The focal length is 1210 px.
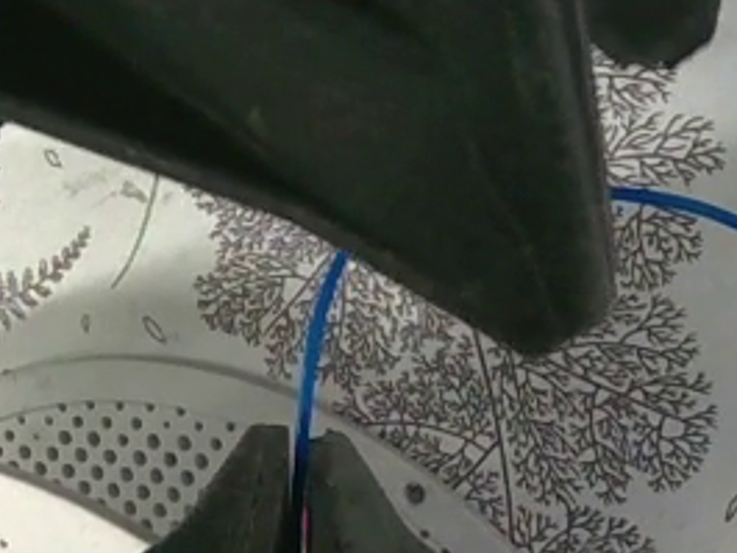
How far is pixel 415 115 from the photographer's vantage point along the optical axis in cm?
9.6

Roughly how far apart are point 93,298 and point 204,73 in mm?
129

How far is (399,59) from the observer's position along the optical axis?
0.304 feet

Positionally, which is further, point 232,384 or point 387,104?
point 232,384

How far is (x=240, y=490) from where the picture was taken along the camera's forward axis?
0.386 ft

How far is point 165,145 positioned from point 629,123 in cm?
10.0

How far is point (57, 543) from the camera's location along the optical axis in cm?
14.9

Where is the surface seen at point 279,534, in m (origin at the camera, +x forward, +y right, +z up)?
(0.111, -0.008, -0.024)

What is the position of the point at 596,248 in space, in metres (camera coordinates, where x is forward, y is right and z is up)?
(0.105, 0.019, 0.002)

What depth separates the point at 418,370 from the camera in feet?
0.659

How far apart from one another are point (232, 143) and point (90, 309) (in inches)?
4.97

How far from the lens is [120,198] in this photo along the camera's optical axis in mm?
218

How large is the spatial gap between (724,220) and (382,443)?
6.6 centimetres

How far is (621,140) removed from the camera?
0.605 ft

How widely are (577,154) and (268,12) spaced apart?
0.087 ft

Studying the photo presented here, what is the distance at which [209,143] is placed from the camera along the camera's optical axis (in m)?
0.104

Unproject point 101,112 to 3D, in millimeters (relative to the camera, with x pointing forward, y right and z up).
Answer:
(100, -22, 14)

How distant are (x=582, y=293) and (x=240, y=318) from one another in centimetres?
11.2

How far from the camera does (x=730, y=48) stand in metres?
0.177

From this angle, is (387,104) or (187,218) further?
(187,218)
